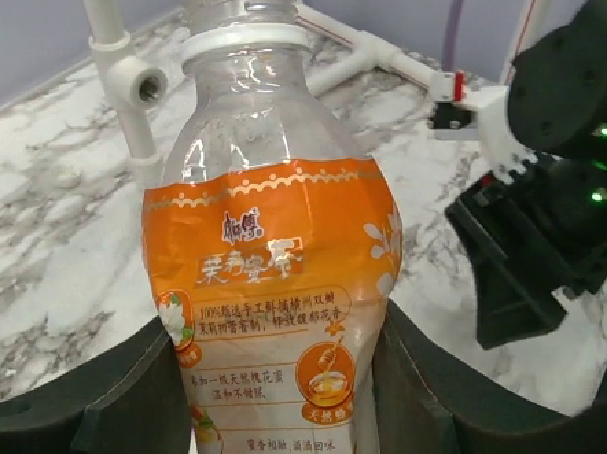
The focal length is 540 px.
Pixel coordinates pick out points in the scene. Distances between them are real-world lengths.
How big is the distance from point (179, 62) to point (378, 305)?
70.1cm

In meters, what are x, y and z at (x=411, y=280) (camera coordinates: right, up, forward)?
(0.102, -0.051, 0.508)

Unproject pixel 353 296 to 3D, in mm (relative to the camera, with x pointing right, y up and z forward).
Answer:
(10, -14, 106)

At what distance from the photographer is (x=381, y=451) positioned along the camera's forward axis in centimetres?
11.6

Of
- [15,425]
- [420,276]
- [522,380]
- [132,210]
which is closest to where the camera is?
[15,425]

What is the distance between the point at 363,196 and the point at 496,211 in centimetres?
24.6

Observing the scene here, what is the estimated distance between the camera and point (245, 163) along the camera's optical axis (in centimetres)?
11.0

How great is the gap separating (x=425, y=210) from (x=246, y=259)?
0.49m

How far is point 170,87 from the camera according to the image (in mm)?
706

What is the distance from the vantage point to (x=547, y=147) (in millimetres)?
244

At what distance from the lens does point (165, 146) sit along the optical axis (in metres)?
0.63

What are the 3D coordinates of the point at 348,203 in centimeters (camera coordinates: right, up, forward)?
(0.9, 0.5, 10.9)

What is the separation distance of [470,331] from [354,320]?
397 mm

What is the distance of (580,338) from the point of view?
0.47m

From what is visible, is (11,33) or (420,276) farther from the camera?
(11,33)

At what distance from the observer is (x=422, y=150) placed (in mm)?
634

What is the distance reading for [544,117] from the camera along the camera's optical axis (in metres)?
0.25

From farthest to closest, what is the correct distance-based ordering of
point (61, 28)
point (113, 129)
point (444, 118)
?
point (61, 28), point (113, 129), point (444, 118)

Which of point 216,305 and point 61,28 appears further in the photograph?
point 61,28

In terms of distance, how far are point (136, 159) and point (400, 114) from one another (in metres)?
0.33

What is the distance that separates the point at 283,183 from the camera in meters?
0.11

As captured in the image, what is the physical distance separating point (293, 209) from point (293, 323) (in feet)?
0.07

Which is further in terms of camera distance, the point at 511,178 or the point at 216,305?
the point at 511,178
